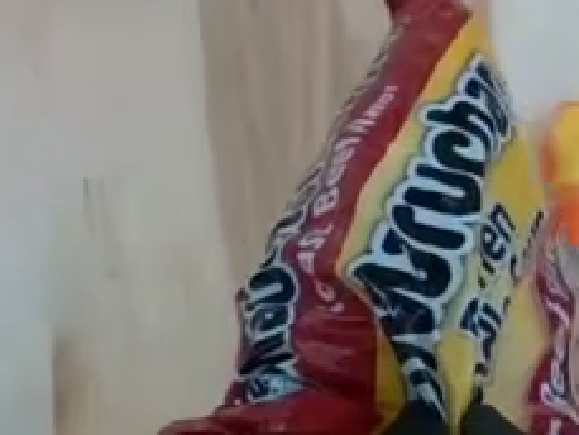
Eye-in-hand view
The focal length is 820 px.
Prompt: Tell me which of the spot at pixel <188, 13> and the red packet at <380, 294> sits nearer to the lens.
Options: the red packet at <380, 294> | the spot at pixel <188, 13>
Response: the red packet at <380, 294>

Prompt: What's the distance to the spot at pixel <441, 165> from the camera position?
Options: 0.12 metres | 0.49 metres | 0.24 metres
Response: 0.12 metres

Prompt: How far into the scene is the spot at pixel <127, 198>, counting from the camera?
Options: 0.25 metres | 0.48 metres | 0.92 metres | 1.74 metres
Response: 0.25 metres

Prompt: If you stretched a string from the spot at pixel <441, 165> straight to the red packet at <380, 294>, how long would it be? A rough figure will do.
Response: 0.02 metres

